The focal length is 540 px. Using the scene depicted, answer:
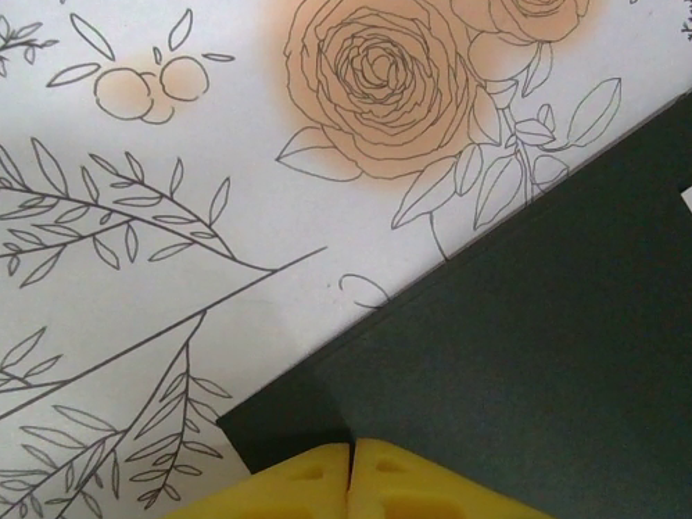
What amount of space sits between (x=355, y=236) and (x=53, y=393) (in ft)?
0.189

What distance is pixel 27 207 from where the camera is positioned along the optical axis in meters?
0.086

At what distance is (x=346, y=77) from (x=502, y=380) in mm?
65

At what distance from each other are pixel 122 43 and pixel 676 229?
0.117 metres

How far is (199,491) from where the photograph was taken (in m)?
0.090

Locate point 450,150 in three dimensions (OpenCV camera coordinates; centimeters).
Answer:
(2.1, -2.2, 10.8)

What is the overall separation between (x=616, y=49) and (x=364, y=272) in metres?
0.078

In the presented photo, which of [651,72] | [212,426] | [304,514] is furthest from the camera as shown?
[651,72]

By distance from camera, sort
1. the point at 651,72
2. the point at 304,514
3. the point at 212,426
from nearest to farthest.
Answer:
the point at 304,514 < the point at 212,426 < the point at 651,72

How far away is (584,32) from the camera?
4.71 inches

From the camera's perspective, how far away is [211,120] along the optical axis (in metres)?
0.096

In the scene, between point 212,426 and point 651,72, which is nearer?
point 212,426

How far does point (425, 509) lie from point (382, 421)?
0.089ft

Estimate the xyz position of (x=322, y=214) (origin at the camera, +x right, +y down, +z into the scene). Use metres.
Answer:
(-0.004, -0.008, 0.100)

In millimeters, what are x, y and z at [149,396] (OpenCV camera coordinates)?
(-33, 23, 89)

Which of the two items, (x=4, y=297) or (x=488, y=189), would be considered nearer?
(x=4, y=297)

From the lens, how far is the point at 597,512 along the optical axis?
0.353 feet

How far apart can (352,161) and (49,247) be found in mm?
54

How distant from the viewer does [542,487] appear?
105mm

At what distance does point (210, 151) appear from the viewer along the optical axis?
9.5 centimetres

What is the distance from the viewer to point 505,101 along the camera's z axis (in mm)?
113

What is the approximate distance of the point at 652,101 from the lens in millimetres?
123
